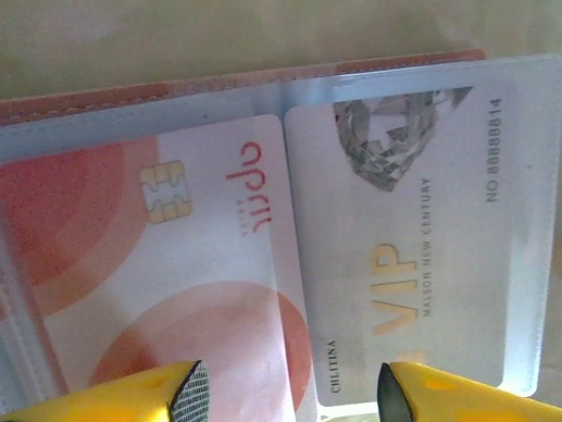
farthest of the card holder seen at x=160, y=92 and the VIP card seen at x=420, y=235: The VIP card.
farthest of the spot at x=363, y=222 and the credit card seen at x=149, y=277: The spot at x=363, y=222.
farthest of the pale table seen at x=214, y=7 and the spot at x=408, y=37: The spot at x=408, y=37.
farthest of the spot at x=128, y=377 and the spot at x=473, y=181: The spot at x=473, y=181.
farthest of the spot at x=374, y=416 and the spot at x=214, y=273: The spot at x=374, y=416.
